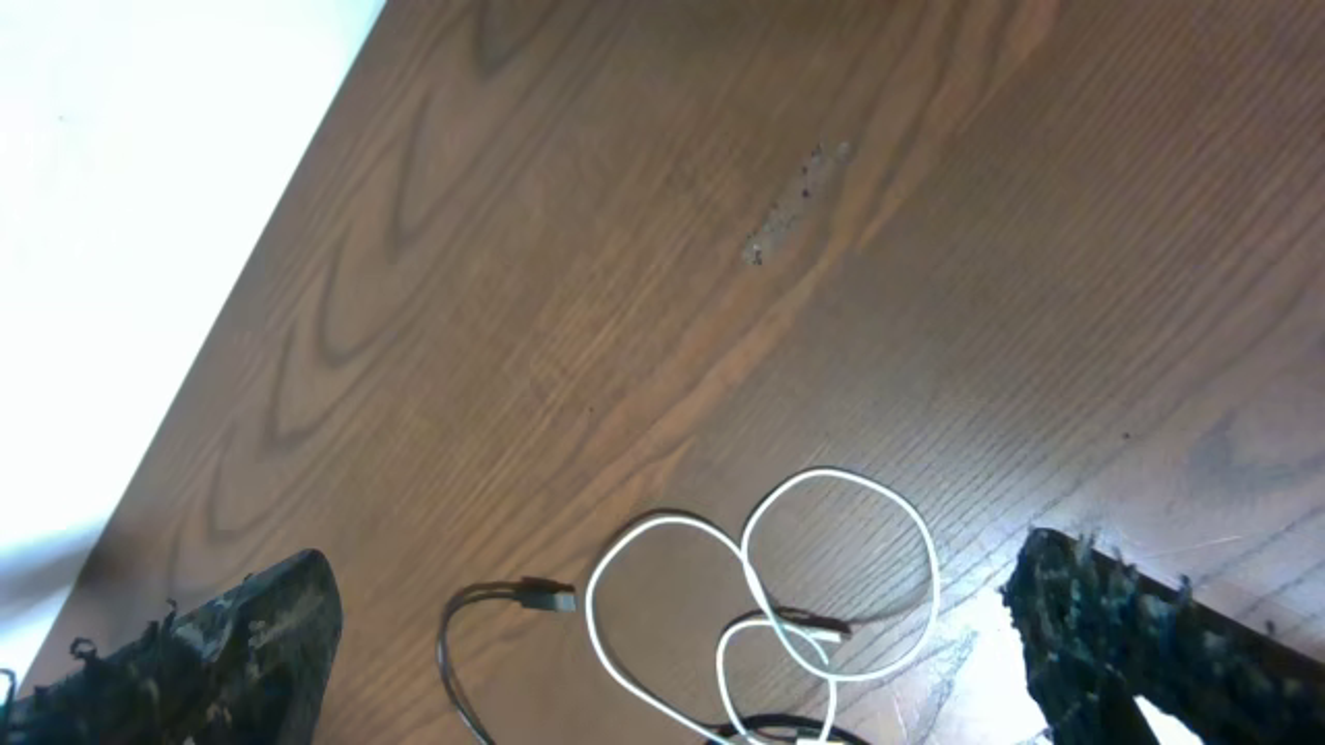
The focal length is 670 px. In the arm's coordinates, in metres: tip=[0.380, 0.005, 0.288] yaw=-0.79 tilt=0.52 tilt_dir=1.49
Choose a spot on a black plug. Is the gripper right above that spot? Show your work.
Black plug: at (543, 597)
Going straight down, the gripper lands at: (846, 411)
Gap right in the picture ≈ -0.195 m
Gap up in the picture ≈ -0.132 m
Picture right, in the arm's axes = (cos(yaw), sin(yaw)) = (cos(-0.79), sin(-0.79)) = (0.704, -0.710)
Picture up, in the arm's axes = (-sin(yaw), cos(yaw)) = (0.710, 0.704)
Move = gap right × picture right + gap up × picture up = -0.195 × (0.704, -0.710) + (-0.132) × (0.710, 0.704) = (-0.231, 0.046) m
Goal = tip + move = (0.380, 0.005) + (-0.231, 0.046) = (0.149, 0.051) m
Distance to move = √((-0.231)² + 0.046²) = 0.236 m
Lined up (within 0.02 m)? 0.236 ≥ 0.02, so no
